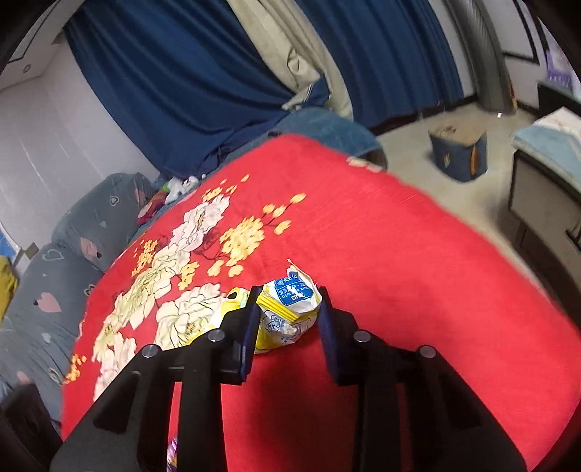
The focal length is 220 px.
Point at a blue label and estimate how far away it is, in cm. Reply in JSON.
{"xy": [291, 289], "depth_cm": 11.6}
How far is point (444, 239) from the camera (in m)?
0.14
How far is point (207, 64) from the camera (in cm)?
110.2
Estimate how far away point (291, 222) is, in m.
0.24
